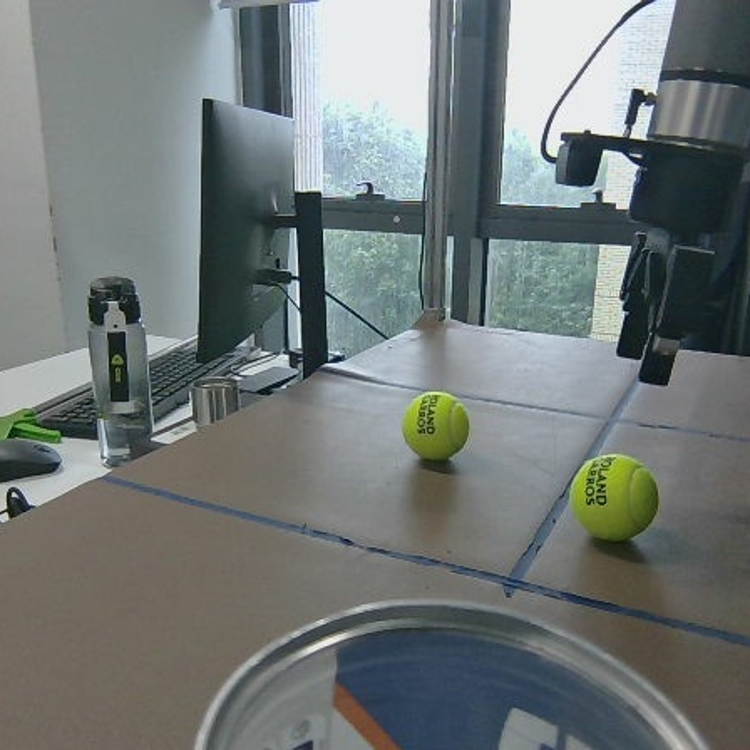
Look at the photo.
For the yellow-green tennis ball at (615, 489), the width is 2.7 inches.
